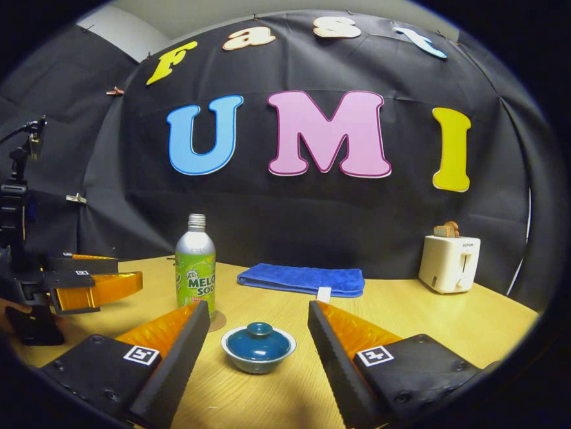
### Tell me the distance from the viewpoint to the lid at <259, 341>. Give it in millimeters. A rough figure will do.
170

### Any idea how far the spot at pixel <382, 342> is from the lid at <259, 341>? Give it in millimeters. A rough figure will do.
138

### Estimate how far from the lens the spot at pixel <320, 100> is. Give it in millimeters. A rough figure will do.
563

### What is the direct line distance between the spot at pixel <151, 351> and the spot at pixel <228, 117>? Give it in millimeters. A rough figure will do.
774

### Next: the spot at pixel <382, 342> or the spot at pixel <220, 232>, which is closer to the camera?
spot at pixel <382, 342>

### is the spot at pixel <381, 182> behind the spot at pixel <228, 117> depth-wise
No.

